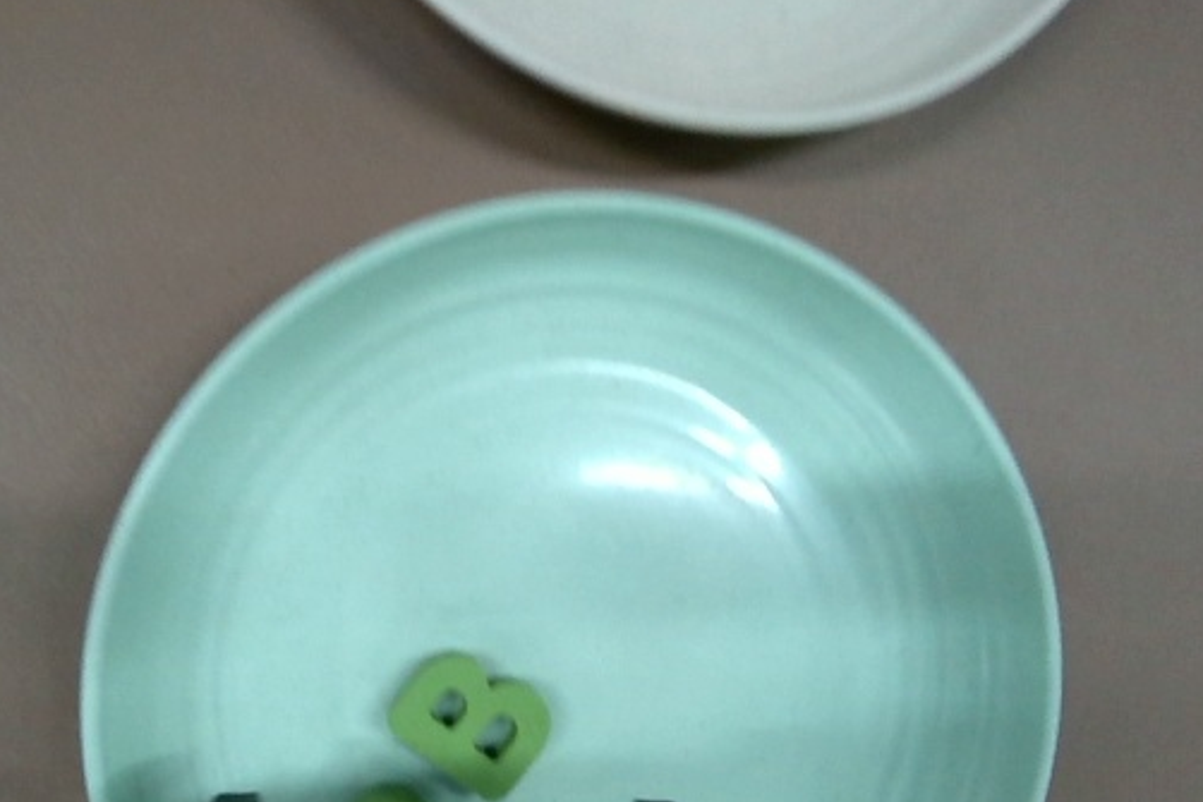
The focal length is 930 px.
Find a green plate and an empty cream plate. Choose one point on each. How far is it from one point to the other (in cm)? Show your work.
Green plate: pixel (808, 652), depth ≈ 20.7 cm
Empty cream plate: pixel (760, 13), depth ≈ 19.9 cm
Offset in the image plane ≈ 14.0 cm
Depth offset = 20.7 − 19.9 = 0.8 cm
Total distance = √(offset in the image plane² + depth offset²) = √(14.0² + 0.8²) = 14.0 cm
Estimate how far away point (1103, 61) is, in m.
0.217
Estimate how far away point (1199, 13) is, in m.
0.220
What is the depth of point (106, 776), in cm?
16.8
